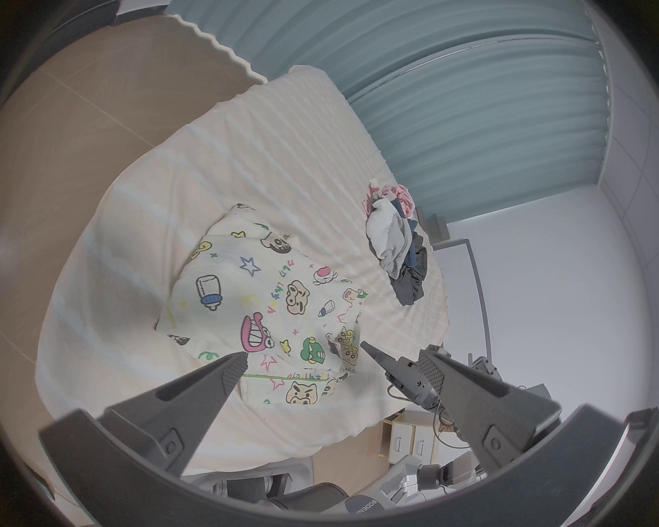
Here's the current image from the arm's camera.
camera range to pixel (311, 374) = 0.259 metres
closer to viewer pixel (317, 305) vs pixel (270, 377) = Pixel (270, 377)
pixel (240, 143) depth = 0.273 metres
